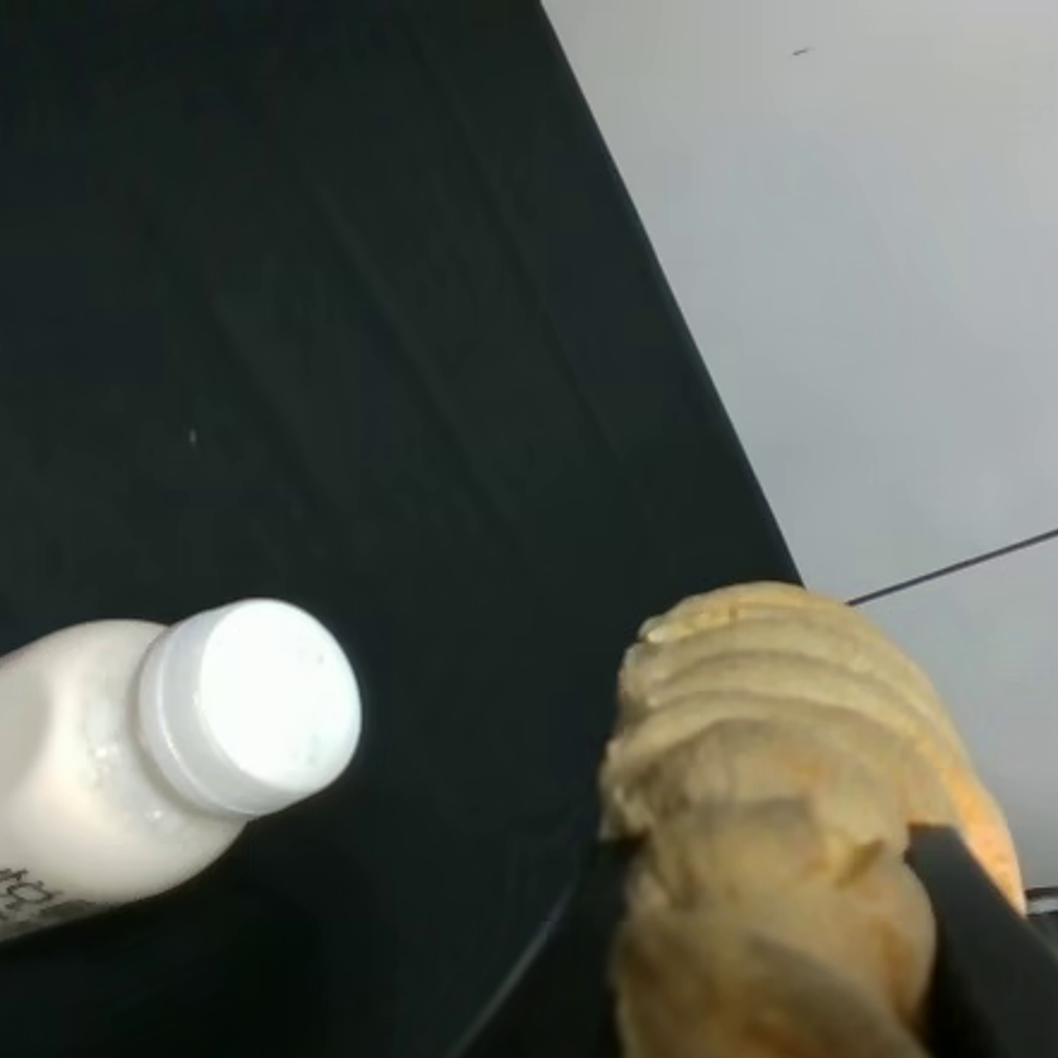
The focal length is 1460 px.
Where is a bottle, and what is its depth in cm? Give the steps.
Position in the image: (106, 756)
Edges: (85, 626), (167, 889)
Span in the image = √((167 − 85)² + (889 − 626)²) = 275 px
Actual span ≈ 4.9 cm
Depth = focal length × actual span ÷ span in the image = 1460 × 4.9 ÷ 275 = 26.0 cm
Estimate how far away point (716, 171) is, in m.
0.785
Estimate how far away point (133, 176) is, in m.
0.450
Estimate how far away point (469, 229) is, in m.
0.621
